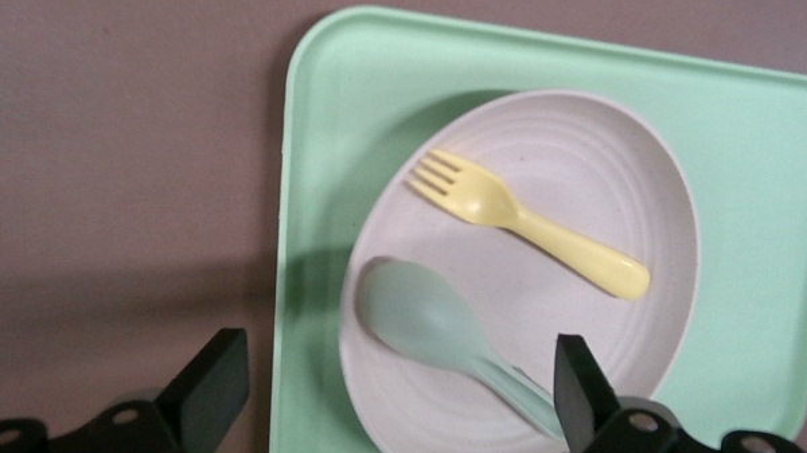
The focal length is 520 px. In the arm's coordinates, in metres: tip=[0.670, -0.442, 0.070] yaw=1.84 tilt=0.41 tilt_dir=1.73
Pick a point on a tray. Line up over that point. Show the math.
Tray: pixel (763, 140)
Spot straight below the gripper: (356, 300)
Error right in the picture ≈ 0.257 m
Error up in the picture ≈ 0.052 m
Picture right, in the arm's axes = (cos(yaw), sin(yaw)) = (cos(1.84), sin(1.84)) = (-0.266, 0.964)
Picture up, in the arm's axes = (-sin(yaw), cos(yaw)) = (-0.964, -0.266)
Move = error right × picture right + error up × picture up = 0.257 × (-0.266, 0.964) + 0.052 × (-0.964, -0.266) = (-0.118, 0.234) m
Target = tip + move = (0.670, -0.442) + (-0.118, 0.234) = (0.552, -0.208) m
Distance to move = √((-0.118)² + 0.234²) = 0.262 m
Already lined up (within 0.02 m)? 0.262 ≥ 0.02, so no
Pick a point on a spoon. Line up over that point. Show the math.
Spoon: pixel (410, 307)
Spot straight below the gripper: (356, 300)
Error right in the picture ≈ 0.023 m
Error up in the picture ≈ -0.007 m
Picture right, in the arm's axes = (cos(yaw), sin(yaw)) = (cos(1.84), sin(1.84)) = (-0.266, 0.964)
Picture up, in the arm's axes = (-sin(yaw), cos(yaw)) = (-0.964, -0.266)
Move = error right × picture right + error up × picture up = 0.023 × (-0.266, 0.964) + (-0.007) × (-0.964, -0.266) = (0.001, 0.024) m
Target = tip + move = (0.670, -0.442) + (0.001, 0.024) = (0.671, -0.418) m
Distance to move = √(0.001² + 0.024²) = 0.024 m
Already lined up (within 0.02 m)? 0.024 ≥ 0.02, so no
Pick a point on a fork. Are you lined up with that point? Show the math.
Fork: pixel (462, 187)
Spot straight below the gripper: (356, 300)
Error right in the picture ≈ 0.050 m
Error up in the picture ≈ 0.042 m
Picture right, in the arm's axes = (cos(yaw), sin(yaw)) = (cos(1.84), sin(1.84)) = (-0.266, 0.964)
Picture up, in the arm's axes = (-sin(yaw), cos(yaw)) = (-0.964, -0.266)
Move = error right × picture right + error up × picture up = 0.050 × (-0.266, 0.964) + 0.042 × (-0.964, -0.266) = (-0.054, 0.037) m
Target = tip + move = (0.670, -0.442) + (-0.054, 0.037) = (0.616, -0.405) m
Distance to move = √((-0.054)² + 0.037²) = 0.065 m
Lined up (within 0.02 m)? 0.065 ≥ 0.02, so no
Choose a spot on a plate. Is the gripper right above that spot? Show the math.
Plate: pixel (581, 160)
Spot straight below the gripper: (356, 300)
Error right in the picture ≈ 0.115 m
Error up in the picture ≈ 0.050 m
Picture right, in the arm's axes = (cos(yaw), sin(yaw)) = (cos(1.84), sin(1.84)) = (-0.266, 0.964)
Picture up, in the arm's axes = (-sin(yaw), cos(yaw)) = (-0.964, -0.266)
Move = error right × picture right + error up × picture up = 0.115 × (-0.266, 0.964) + 0.050 × (-0.964, -0.266) = (-0.079, 0.098) m
Target = tip + move = (0.670, -0.442) + (-0.079, 0.098) = (0.591, -0.344) m
Distance to move = √((-0.079)² + 0.098²) = 0.126 m
Lined up (within 0.02 m)? 0.126 ≥ 0.02, so no
